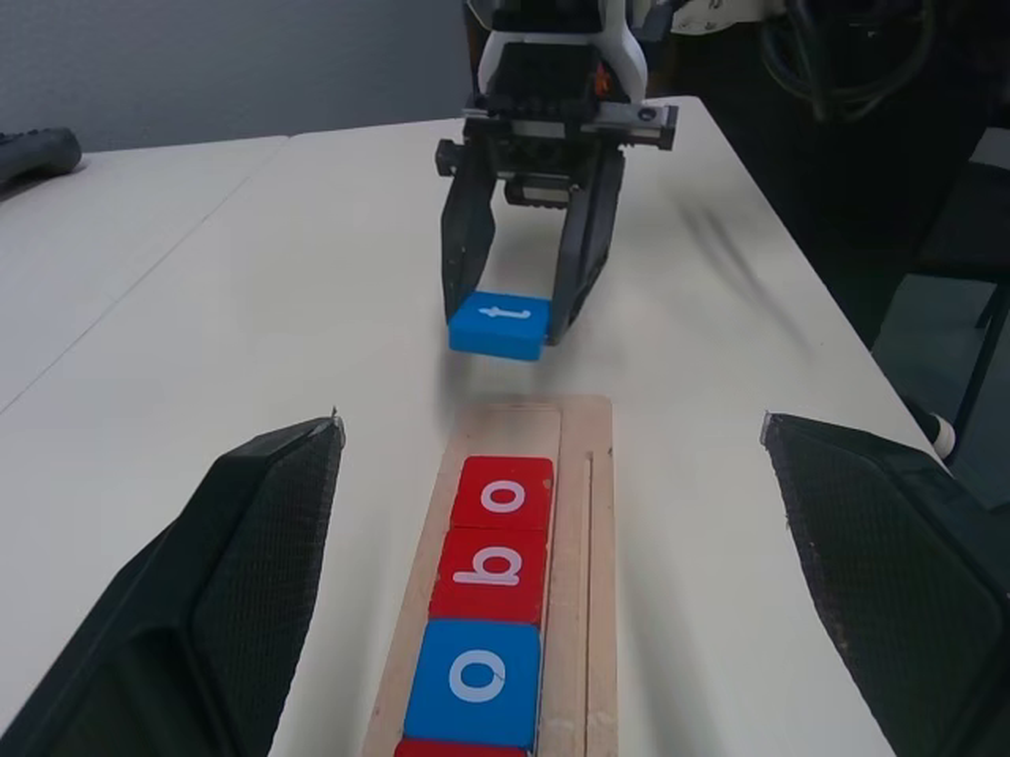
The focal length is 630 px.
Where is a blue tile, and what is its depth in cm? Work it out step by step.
Pixel: (475, 693)
Edges: (415, 677), (539, 687)
Apparent size = sqrt((539 - 415)^2 + (687 - 677)^2) = 124 px
Physical size ≈ 3.1 cm
Depth = focal length * physical size / apparent size = 630 * 3.1 / 124 = 15.8 cm
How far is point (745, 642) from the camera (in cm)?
16.4
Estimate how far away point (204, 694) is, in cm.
6.1
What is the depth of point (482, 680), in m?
0.152
